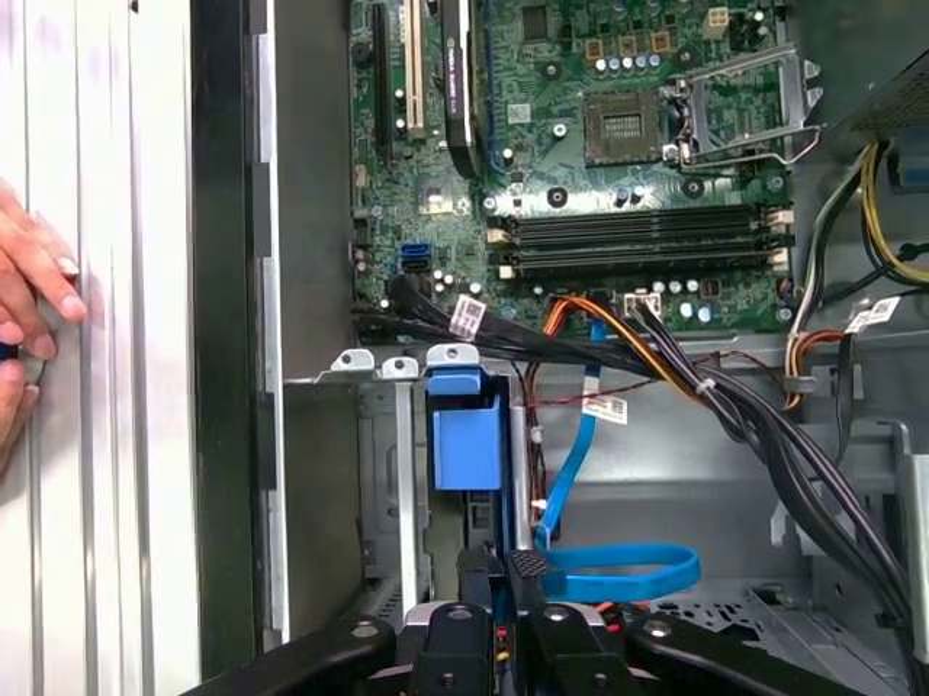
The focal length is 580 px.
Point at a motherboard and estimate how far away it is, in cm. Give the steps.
Position in the image: (626, 161)
Edges: (354, 166), (790, 166)
Size in the image = 790 − 354 = 436 px
Real size ≈ 24.6 cm
Depth = focal length × real size / size in the image = 580 × 24.6 / 436 = 32.7 cm
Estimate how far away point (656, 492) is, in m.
0.333
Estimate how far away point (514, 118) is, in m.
0.336
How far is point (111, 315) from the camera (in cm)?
38.6
